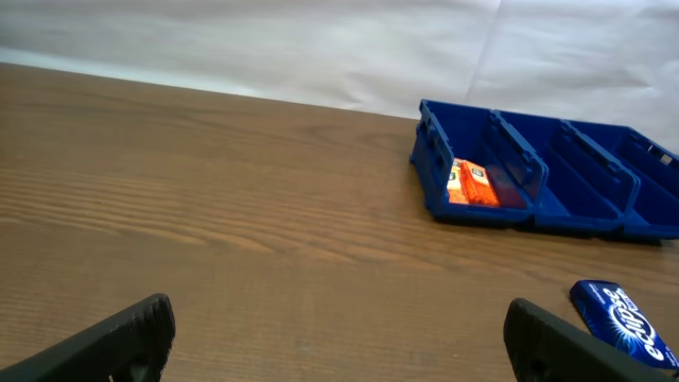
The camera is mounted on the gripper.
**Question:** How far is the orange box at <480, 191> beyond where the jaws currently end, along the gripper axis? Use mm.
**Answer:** Counting only the direction the gripper points, the orange box at <480, 191> is ahead of the jaw tips by 290 millimeters.

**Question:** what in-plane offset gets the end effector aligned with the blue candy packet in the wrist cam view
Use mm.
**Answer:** The end effector points straight at the blue candy packet after shifting 213 millimeters right and 135 millimeters down.

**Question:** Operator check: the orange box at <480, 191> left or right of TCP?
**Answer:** To line up with the orange box at <480, 191>, the gripper must shift right.

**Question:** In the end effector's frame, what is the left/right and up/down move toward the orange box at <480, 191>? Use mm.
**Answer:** To center the orange box at <480, 191> on the tool axis, the gripper moves 150 millimeters right and 101 millimeters down.

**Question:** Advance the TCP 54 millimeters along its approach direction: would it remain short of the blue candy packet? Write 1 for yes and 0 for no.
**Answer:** 1

